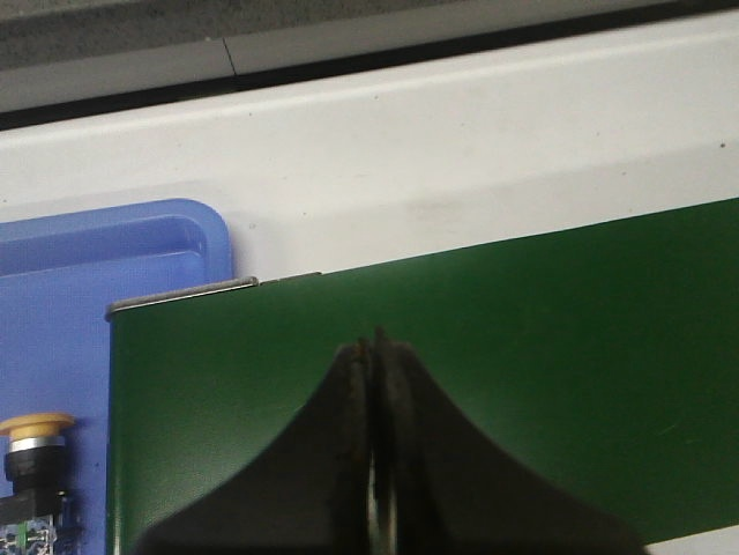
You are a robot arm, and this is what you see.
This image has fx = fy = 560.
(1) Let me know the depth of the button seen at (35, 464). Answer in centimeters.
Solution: 29.8 cm
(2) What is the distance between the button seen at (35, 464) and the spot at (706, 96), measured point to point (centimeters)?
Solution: 48.2 cm
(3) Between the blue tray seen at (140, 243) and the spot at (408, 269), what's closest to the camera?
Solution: the spot at (408, 269)
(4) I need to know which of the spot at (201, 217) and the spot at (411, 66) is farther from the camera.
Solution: the spot at (411, 66)
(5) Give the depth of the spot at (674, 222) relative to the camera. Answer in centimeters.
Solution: 30.1 cm
